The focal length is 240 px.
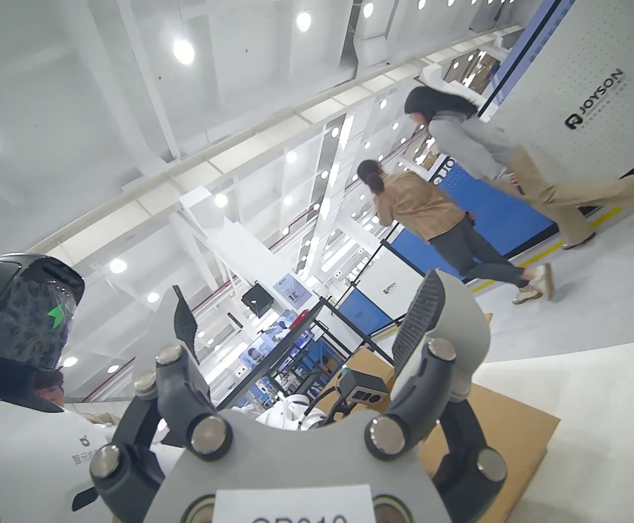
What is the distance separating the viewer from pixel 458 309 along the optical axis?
0.08 m

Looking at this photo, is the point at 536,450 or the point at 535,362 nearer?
the point at 536,450

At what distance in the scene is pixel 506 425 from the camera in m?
0.32

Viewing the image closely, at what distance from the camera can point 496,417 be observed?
321 mm

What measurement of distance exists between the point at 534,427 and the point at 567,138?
7.228 ft

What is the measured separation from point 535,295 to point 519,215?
32.05 inches

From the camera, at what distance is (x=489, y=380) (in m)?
0.56

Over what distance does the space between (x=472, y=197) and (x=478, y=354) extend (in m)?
2.68

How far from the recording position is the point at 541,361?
0.45 metres

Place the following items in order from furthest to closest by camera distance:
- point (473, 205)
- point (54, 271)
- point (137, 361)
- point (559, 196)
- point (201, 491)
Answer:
1. point (473, 205)
2. point (559, 196)
3. point (54, 271)
4. point (137, 361)
5. point (201, 491)

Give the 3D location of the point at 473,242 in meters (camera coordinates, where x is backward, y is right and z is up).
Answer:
(-1.770, 1.216, 0.123)

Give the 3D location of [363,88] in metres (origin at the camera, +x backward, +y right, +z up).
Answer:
(-4.056, 0.906, 2.963)

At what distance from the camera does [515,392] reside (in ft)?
1.49

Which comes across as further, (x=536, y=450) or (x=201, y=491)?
(x=536, y=450)

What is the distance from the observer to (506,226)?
2.20 m

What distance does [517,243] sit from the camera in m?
2.23

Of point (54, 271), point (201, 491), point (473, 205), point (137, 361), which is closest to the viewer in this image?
point (201, 491)

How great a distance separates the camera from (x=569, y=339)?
1168 millimetres

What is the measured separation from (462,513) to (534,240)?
2.92 metres

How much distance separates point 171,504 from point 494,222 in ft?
9.39

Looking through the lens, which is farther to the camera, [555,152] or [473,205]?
[473,205]

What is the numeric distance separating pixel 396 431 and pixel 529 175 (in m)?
2.19

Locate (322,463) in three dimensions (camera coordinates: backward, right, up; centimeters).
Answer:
(-5.2, 0.2, -4.5)
